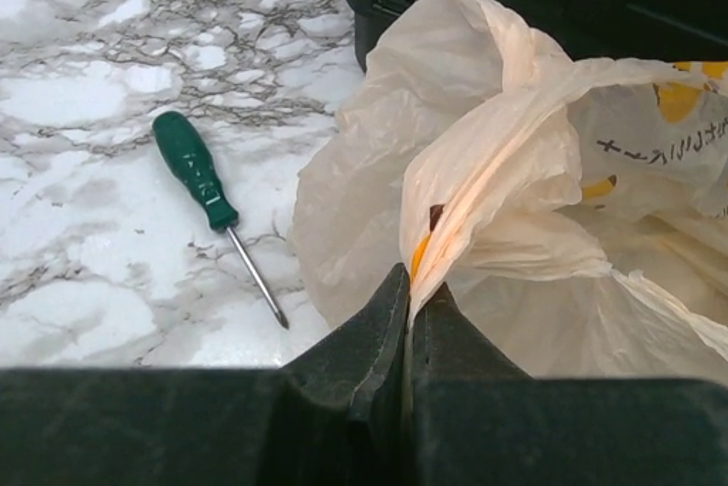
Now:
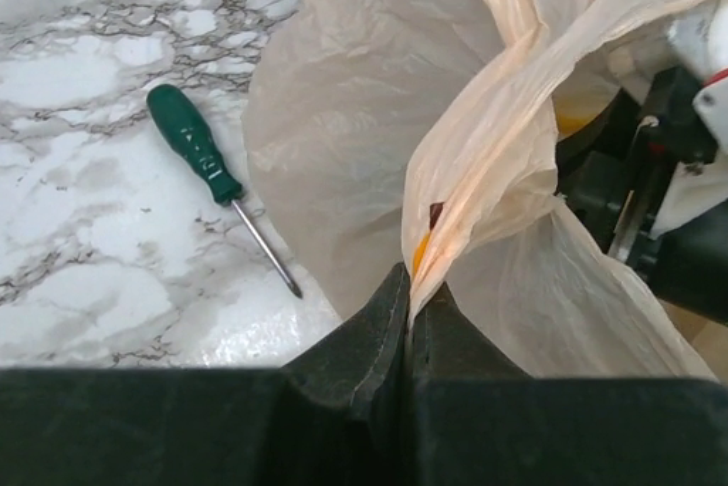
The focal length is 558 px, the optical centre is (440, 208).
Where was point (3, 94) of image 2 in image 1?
[9, 109]
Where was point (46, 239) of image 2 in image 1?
[34, 253]
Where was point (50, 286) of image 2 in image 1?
[33, 300]
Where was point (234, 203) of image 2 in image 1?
[229, 230]
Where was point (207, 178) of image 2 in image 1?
[205, 203]
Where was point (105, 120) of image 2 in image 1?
[108, 141]
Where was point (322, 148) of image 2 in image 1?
[332, 175]
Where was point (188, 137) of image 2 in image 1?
[189, 162]
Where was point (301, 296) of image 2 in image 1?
[287, 326]
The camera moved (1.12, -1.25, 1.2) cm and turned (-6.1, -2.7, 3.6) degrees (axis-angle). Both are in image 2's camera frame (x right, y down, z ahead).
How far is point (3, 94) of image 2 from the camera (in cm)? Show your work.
Match in image 1: (9, 109)
Lens distortion: small
Without the rotation = (9, 109) rotated by (6.1, 2.7, -3.6) degrees = (34, 77)
Disparity in x = 34 - 3 = 31 px
Pixels from centre = 34 - 440 = -406 px
Depth = (focal length · move right - pixels from centre · move ahead) / disparity = (558 · 1.12 - (-406) · 1.2) / 31 = (624.96 - (-487.2)) / 31 = 1112.16 / 31 = 35.9 cm
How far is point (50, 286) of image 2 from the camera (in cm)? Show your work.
Match in image 1: (33, 300)
Lens distortion: small
Without the rotation = (33, 300) rotated by (6.1, 2.7, -3.6) degrees = (82, 261)
Disparity in x = 82 - 50 = 32 px
Pixels from centre = 82 - 440 = -358 px
Depth = (focal length · move right - pixels from centre · move ahead) / disparity = (558 · 1.12 - (-358) · 1.2) / 32 = (624.96 - (-429.6)) / 32 = 1054.56 / 32 = 33.0 cm
